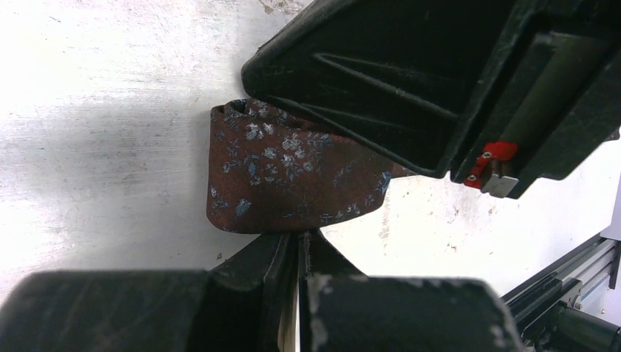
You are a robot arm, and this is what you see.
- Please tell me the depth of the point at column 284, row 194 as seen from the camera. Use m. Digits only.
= 0.106
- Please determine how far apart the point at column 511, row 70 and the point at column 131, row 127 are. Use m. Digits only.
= 0.114
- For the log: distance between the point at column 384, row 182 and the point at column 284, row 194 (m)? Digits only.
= 0.046
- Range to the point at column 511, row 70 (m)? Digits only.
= 0.068
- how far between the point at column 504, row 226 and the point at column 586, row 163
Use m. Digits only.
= 0.216
